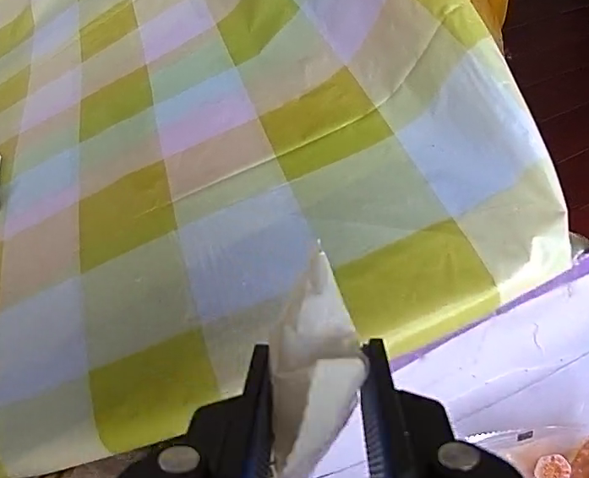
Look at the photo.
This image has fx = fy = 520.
How far back from the lens is the orange snack @ (569,458) in m? Tell me briefly.
=> 0.214 m from the camera.
Verify: the cream packet @ (311,311) has smaller depth from the camera than the spot at pixel (389,129).
=> Yep.
How far away does the spot at pixel (488,425) sit from the point where this was shot in m? Tell me briefly.
=> The camera is 0.274 m from the spot at pixel (488,425).
the depth at the spot at pixel (503,393) in m? Tell me briefly.
=> The camera is 0.279 m from the spot at pixel (503,393).
Tell me: the spot at pixel (140,146) or the spot at pixel (34,280), which is nearer the camera? Tell me briefly.
=> The spot at pixel (34,280) is closer to the camera.
How far is the spot at pixel (265,57) from me, looking through this camera in m? Tell me briefly.
=> It's 0.300 m away.
For this image, determine the depth of the spot at pixel (107,130). [m] Tell me briefly.
=> About 0.310 m.
